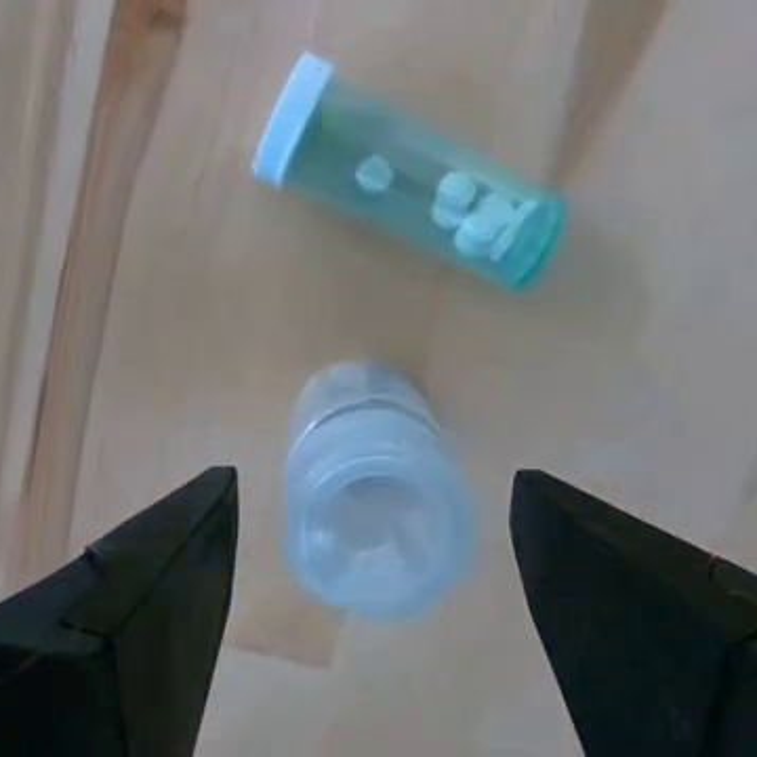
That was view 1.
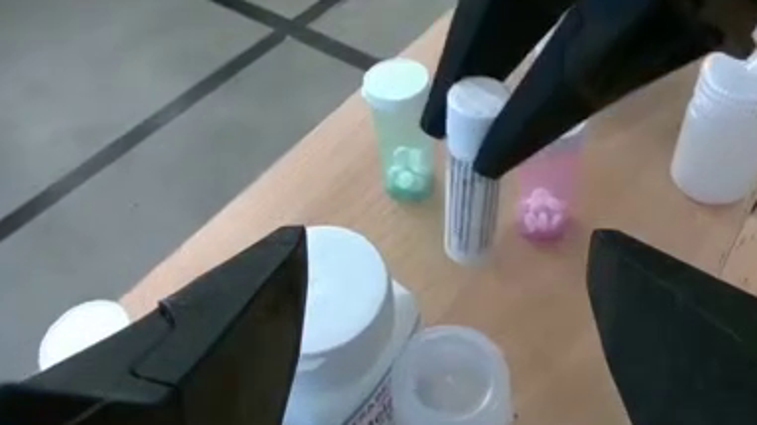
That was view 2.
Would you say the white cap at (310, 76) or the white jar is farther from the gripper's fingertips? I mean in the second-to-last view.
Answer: white cap
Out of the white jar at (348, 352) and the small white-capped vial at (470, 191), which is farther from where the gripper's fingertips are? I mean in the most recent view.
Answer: small white-capped vial
